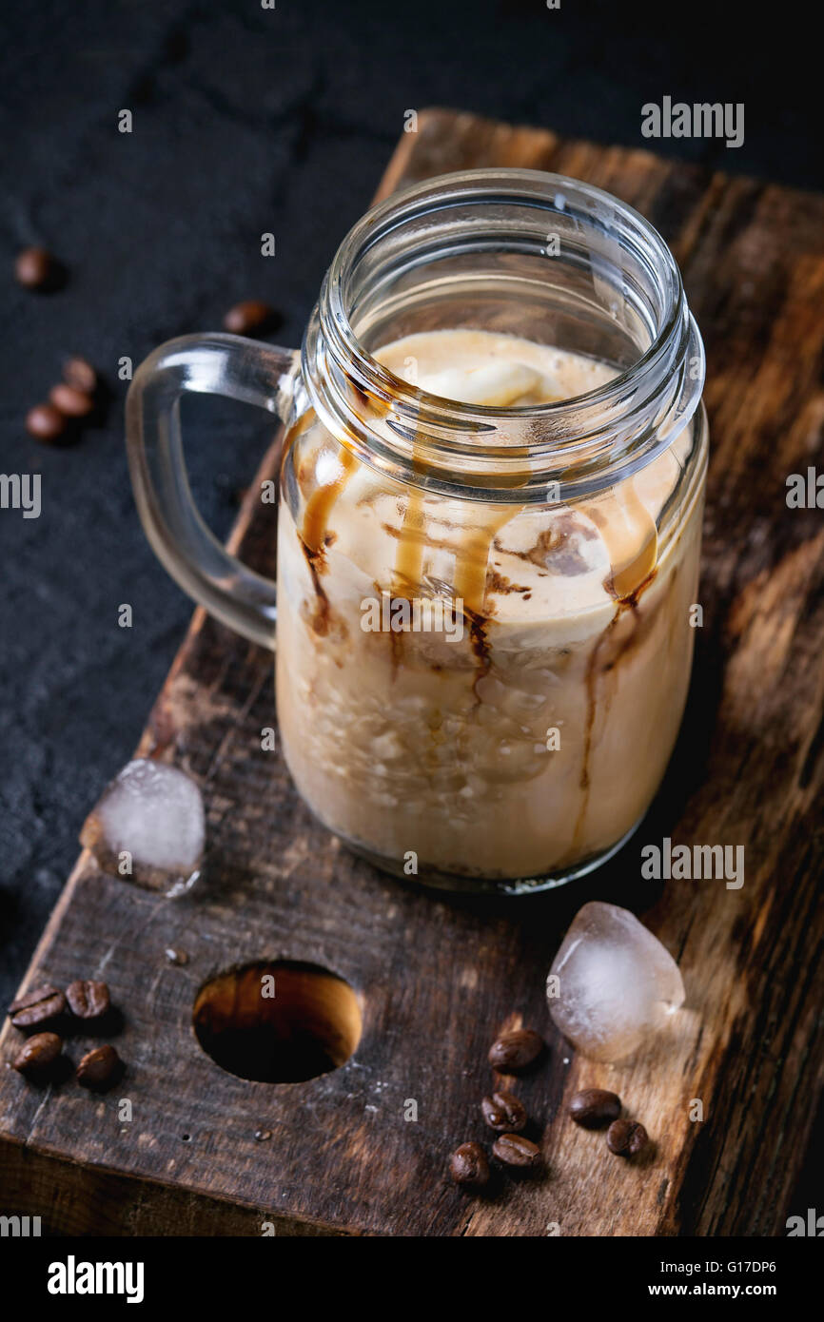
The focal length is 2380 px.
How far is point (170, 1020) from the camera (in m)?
0.477
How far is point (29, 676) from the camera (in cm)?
61.6
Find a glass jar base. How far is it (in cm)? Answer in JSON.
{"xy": [488, 884], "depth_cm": 48.8}
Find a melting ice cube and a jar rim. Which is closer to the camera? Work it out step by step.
Melting ice cube: pixel (611, 982), depth ~ 47.2 cm
Jar rim: pixel (511, 424), depth ~ 41.3 cm
Comparison: 41.3 < 47.2
Closer: jar rim
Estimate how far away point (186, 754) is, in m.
0.516
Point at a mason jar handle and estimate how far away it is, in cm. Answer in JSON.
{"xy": [171, 475], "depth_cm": 48.5}
